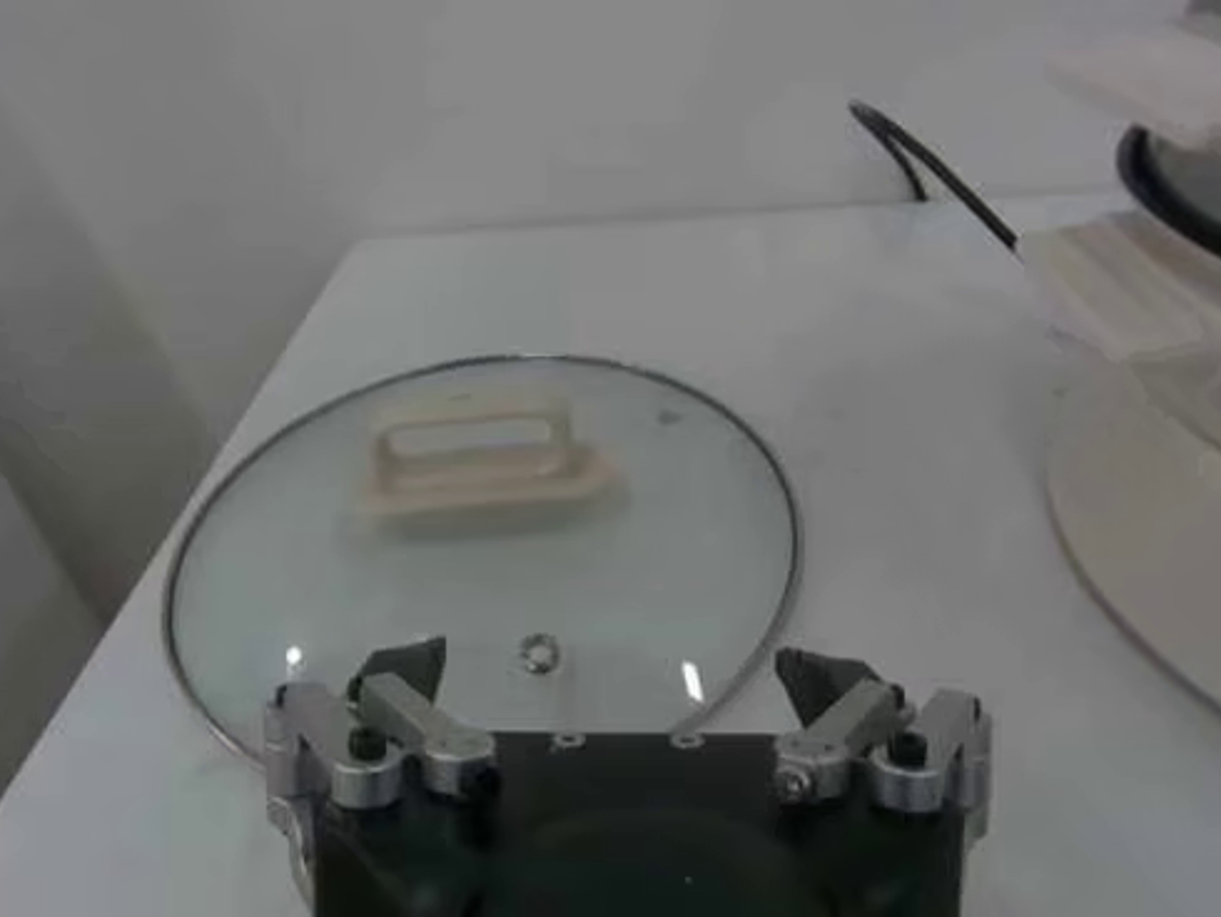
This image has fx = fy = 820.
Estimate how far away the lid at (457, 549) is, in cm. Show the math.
Physical span ≈ 27.6 cm
Edges: (174, 566), (798, 530)
Span in pixels = sqrt((798 - 174)^2 + (566 - 530)^2) = 625 px
Depth = focal length * physical span / span in pixels = 820 * 27.6 / 625 = 36.2 cm
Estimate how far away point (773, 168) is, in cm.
62.2
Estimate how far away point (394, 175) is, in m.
0.62
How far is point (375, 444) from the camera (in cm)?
34.7
